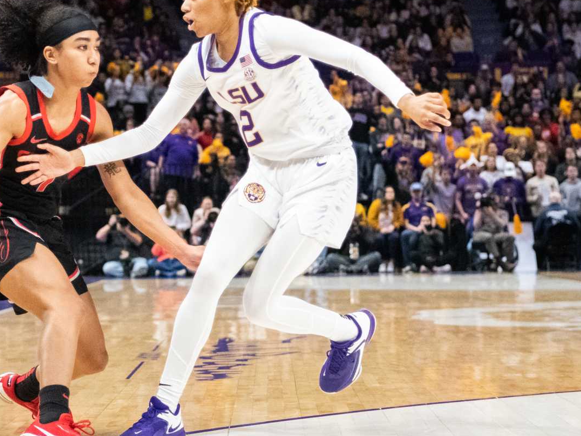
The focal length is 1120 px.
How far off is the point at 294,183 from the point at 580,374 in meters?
2.61

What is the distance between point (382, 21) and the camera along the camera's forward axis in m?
25.2

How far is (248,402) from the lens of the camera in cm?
558

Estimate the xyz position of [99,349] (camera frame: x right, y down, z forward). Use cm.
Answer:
(-81, 56, 474)

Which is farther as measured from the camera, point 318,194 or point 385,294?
point 385,294

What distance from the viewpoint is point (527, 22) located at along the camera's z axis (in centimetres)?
2501

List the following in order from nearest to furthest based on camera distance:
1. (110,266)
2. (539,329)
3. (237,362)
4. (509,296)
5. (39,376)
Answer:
(39,376) → (237,362) → (539,329) → (509,296) → (110,266)

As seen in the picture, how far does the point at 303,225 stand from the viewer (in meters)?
4.63

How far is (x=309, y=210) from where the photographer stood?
15.3 feet

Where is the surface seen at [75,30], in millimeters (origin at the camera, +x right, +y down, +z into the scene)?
(-894, -780, 4583)

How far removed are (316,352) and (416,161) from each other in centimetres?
1134

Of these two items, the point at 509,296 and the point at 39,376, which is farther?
the point at 509,296

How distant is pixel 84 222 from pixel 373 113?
5627 millimetres

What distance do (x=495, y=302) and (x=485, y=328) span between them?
279 cm

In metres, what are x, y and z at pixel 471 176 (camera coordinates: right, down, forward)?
(2.79, -0.65, 17.75)

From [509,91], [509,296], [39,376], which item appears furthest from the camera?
[509,91]

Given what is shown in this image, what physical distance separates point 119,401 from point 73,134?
1.62 metres

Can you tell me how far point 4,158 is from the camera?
4556mm

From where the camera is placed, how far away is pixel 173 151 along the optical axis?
18.2 metres

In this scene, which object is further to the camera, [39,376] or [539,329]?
[539,329]

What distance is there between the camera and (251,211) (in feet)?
15.5

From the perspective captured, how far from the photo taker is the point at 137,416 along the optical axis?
5229 mm

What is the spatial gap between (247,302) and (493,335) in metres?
4.24
